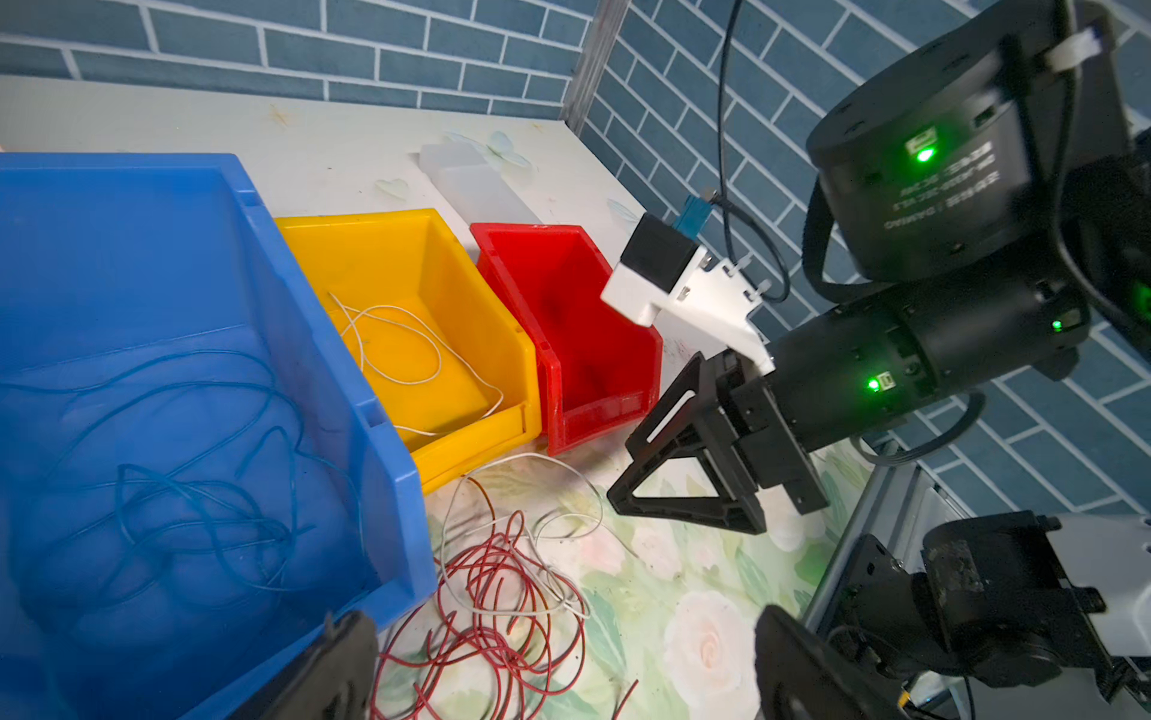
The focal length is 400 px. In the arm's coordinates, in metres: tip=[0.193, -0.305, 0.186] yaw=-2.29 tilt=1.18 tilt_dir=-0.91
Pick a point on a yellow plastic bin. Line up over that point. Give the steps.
Yellow plastic bin: at (385, 258)
Where the gripper would land: (433, 680)
Error right in the picture ≈ -0.090 m
Error up in the picture ≈ 0.241 m
Picture right, in the arm's axes = (cos(yaw), sin(yaw)) = (cos(-2.29), sin(-2.29)) = (-0.659, -0.752)
Picture up, in the arm's axes = (-sin(yaw), cos(yaw)) = (0.752, -0.659)
Move = error right × picture right + error up × picture up = -0.090 × (-0.659, -0.752) + 0.241 × (0.752, -0.659) = (0.241, -0.091) m
New position = tip + move = (0.193, -0.305) + (0.241, -0.091) = (0.434, -0.396) m
Length of the move = √(0.241² + (-0.091)²) = 0.258 m
Lined up before moving (within 0.02 m)? 0.258 ≥ 0.02, so no
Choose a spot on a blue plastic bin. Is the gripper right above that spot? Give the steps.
Blue plastic bin: at (150, 268)
Where the gripper would land: (433, 680)
Error right in the picture ≈ -0.195 m
Error up in the picture ≈ 0.166 m
Picture right, in the arm's axes = (cos(yaw), sin(yaw)) = (cos(-2.29), sin(-2.29)) = (-0.659, -0.752)
Picture up, in the arm's axes = (-sin(yaw), cos(yaw)) = (0.752, -0.659)
Move = error right × picture right + error up × picture up = -0.195 × (-0.659, -0.752) + 0.166 × (0.752, -0.659) = (0.253, 0.037) m
New position = tip + move = (0.193, -0.305) + (0.253, 0.037) = (0.446, -0.268) m
Length of the move = √(0.253² + 0.037²) = 0.256 m
Lined up (within 0.02 m)? 0.256 ≥ 0.02, so no
